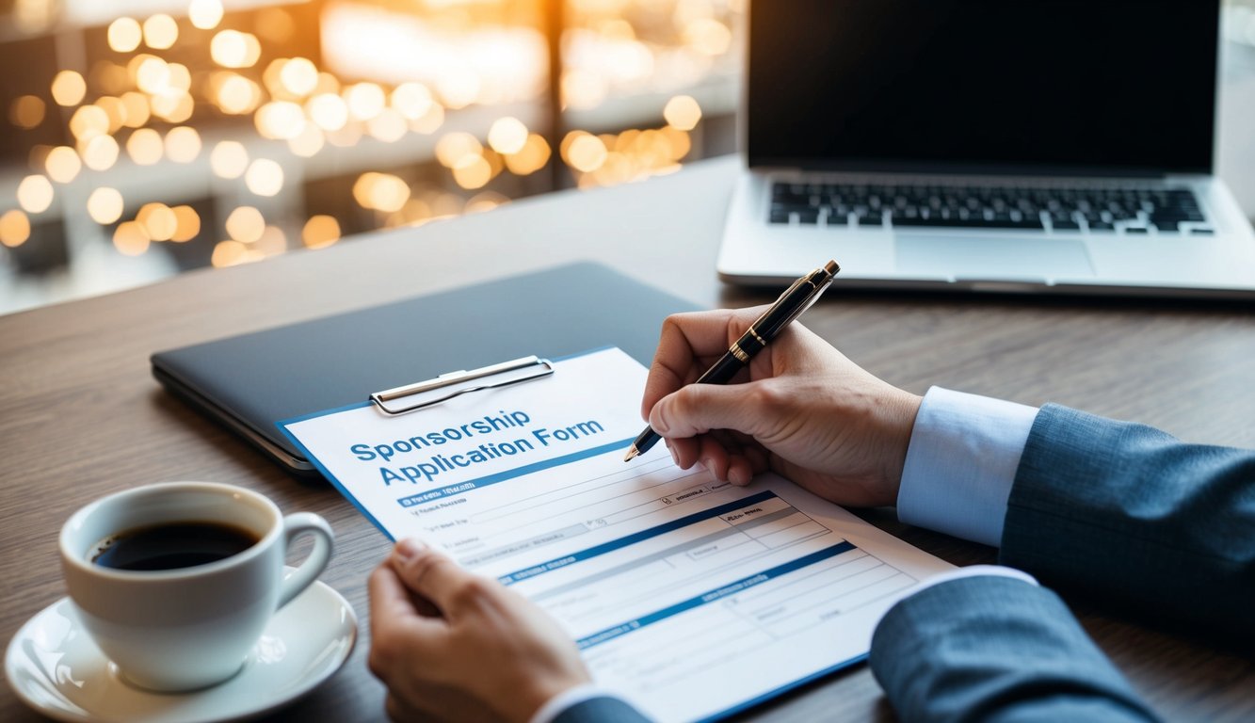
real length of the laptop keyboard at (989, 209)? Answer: 294 mm or so.
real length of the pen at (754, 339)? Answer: 146 mm or so.
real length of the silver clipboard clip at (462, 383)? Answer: 99 mm or so.
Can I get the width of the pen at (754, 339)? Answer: roughly 12 mm
